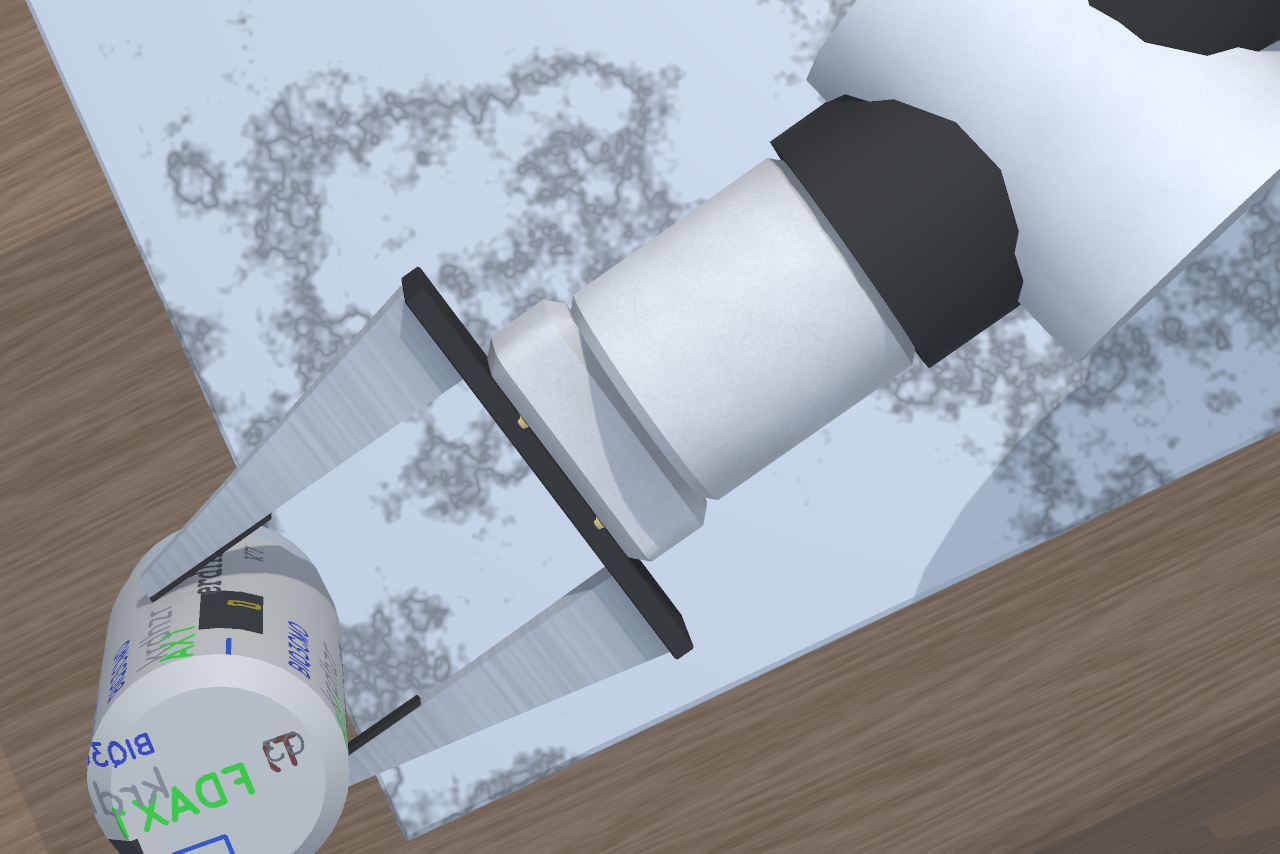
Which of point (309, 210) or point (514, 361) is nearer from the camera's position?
point (514, 361)

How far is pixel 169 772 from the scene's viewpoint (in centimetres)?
68.4

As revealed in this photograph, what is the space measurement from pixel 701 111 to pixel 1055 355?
0.168m

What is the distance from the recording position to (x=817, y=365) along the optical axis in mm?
701

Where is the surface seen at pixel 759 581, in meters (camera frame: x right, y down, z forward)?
(0.046, 0.060, 1.090)

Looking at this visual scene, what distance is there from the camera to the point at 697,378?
27.45 inches

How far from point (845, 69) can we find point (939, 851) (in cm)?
103.6

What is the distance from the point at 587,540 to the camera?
2.388ft

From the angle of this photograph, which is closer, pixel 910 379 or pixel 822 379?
pixel 822 379

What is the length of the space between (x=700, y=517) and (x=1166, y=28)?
172mm

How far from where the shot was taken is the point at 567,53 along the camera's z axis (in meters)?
1.115

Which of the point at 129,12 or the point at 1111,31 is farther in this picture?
the point at 129,12

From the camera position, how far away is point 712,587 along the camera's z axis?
1091mm

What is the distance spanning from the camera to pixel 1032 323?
109.3 cm

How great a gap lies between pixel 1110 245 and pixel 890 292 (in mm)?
55

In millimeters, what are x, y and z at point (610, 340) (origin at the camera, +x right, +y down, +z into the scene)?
(-7, -22, 702)

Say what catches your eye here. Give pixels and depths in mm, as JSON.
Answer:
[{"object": "jar", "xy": [222, 709], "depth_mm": 681}]

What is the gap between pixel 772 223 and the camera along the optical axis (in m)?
0.699
